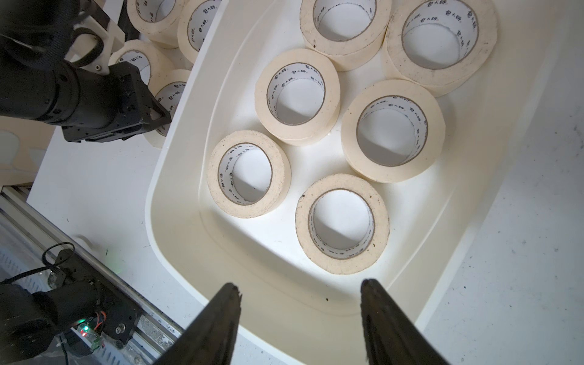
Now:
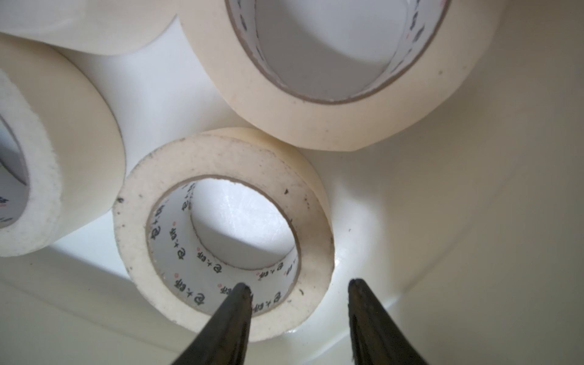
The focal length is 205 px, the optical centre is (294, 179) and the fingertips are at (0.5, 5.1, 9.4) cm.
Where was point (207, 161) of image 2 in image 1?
[341, 183]
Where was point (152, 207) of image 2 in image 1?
[315, 200]
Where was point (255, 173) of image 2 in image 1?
[359, 188]
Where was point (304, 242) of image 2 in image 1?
[376, 219]
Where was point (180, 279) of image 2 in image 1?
[314, 238]
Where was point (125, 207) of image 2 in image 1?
[304, 199]
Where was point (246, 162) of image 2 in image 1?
[356, 184]
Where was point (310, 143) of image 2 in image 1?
[380, 179]
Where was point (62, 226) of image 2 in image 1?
[272, 206]
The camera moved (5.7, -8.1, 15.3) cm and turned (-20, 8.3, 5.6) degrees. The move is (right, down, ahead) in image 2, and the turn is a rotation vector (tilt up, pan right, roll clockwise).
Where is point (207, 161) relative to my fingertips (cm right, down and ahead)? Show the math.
Same point in image 1: (341, 183)
Lens distortion: small
Corrected for the turn = (341, 183) rotated by (20, -8.3, -5.6) degrees = (309, 106)
Disparity in x = 309 − 207 = 102 px
Pixels from centre = 309 − 294 = 15 px
Depth = (focal length × move right − pixels from centre × move ahead) ÷ disparity = (205 × 5.7 − 15 × 15.3) ÷ 102 = (1168.5 − 229.5) ÷ 102 = 939 ÷ 102 = 9.2 cm
Right of the camera = (x − centre x) × depth ÷ focal length = (207 − 294) × 9.2 ÷ 205 = -3.9 cm
Down from the camera = (y − centre y) × depth ÷ focal length = (161 − 179) × 9.2 ÷ 205 = -0.8 cm
Offset = (right, down, depth) − fingertips = (-3.9, -0.8, 9.2) − (0.5, 5.1, 9.4) = (-4.4, -5.9, -0.2) cm
Between the fingers? no
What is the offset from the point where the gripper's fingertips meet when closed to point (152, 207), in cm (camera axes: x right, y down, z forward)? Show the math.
Same point in image 1: (315, 200)
Lens distortion: small
Corrected for the turn = (315, 200) rotated by (20, -8.3, -5.6) degrees = (284, 127)
Disparity in x = 284 − 152 = 132 px
Pixels from centre = 284 − 294 = -10 px
Depth = (focal length × move right − pixels from centre × move ahead) ÷ disparity = (205 × 5.7 − (-10) × 15.3) ÷ 132 = (1168.5 − (-153)) ÷ 132 = 1321.5 ÷ 132 = 10.0 cm
Right of the camera = (x − centre x) × depth ÷ focal length = (152 − 294) × 10.0 ÷ 205 = -6.9 cm
Down from the camera = (y − centre y) × depth ÷ focal length = (207 − 179) × 10.0 ÷ 205 = 1.4 cm
Offset = (right, down, depth) − fingertips = (-6.9, 1.4, 10.0) − (0.5, 5.1, 9.4) = (-7.4, -3.7, 0.6) cm
Between the fingers? no
